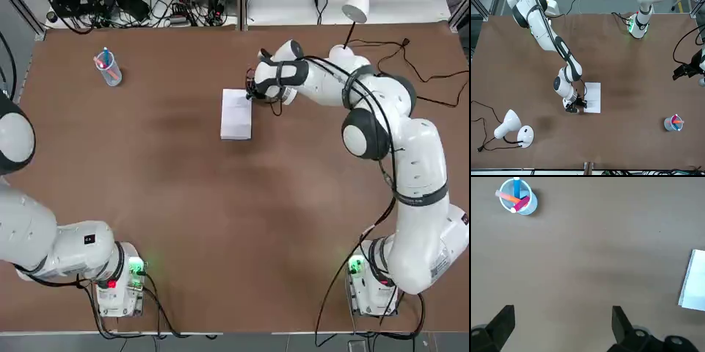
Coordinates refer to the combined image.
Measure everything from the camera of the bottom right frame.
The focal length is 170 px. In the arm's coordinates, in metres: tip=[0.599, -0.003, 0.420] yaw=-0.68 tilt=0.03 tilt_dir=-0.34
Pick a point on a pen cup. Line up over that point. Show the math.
Pen cup: pixel (518, 197)
Spot straight below the gripper: (569, 254)
Offset right in the picture ~ -0.152 m
Offset up in the picture ~ 0.180 m
Picture right, in the arm's axes = (cos(yaw), sin(yaw)) = (cos(-0.68), sin(-0.68)) = (0.778, -0.629)
Picture up, in the arm's axes = (-sin(yaw), cos(yaw)) = (0.629, 0.778)
Move = offset right * picture right + offset up * picture up = -0.152 * (0.778, -0.629) + 0.180 * (0.629, 0.778) = (-0.005, 0.236) m
Goal = tip + move = (0.599, -0.003) + (-0.005, 0.236) = (0.594, 0.233) m
Distance to move = sqrt((-0.005)**2 + 0.236**2) = 0.236 m
Lined up before moving (within 0.02 m)? 0.236 >= 0.02, so no
